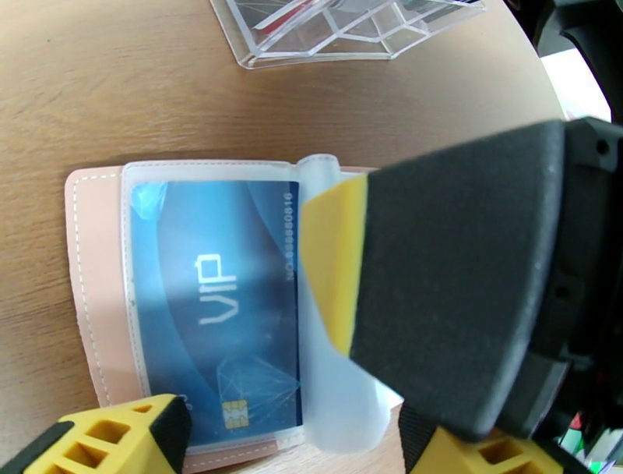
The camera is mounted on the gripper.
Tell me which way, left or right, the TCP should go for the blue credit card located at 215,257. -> Left.
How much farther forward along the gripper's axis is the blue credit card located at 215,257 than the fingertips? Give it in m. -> 0.026 m.
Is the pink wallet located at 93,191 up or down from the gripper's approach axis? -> Up.
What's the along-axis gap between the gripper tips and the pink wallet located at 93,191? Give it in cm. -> 2.6 cm.
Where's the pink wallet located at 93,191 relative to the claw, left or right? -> Left.
